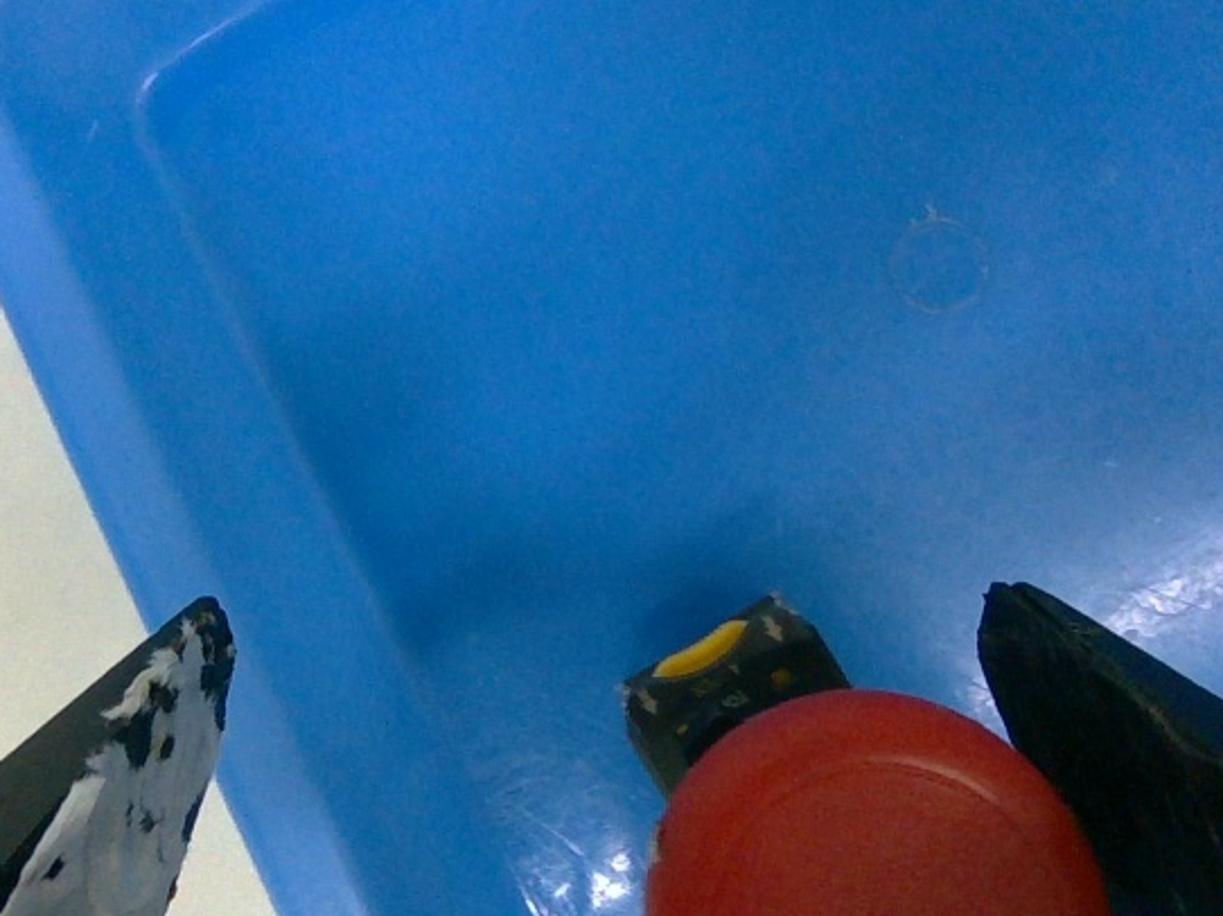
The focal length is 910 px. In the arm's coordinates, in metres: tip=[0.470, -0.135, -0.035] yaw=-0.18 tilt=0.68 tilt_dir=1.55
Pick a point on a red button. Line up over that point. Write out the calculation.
Red button: pixel (860, 815)
Spot straight below the gripper: (632, 594)
Error right in the image ≈ 0.021 m
Error up in the image ≈ -0.014 m
Image right, in the arm's axes = (cos(yaw), sin(yaw)) = (cos(-0.18), sin(-0.18)) = (0.984, -0.179)
Image up, in the arm's axes = (-sin(yaw), cos(yaw)) = (0.179, 0.984)
Move = error right × image right + error up × image up = 0.021 × (0.984, -0.179) + (-0.014) × (0.179, 0.984) = (0.018, -0.018) m
Goal = tip + move = (0.470, -0.135) + (0.018, -0.018) = (0.488, -0.153) m
Distance to move = √(0.018² + (-0.018)²) = 0.025 m
Lined up before moving (within 0.02 m)? 0.025 ≥ 0.02, so no
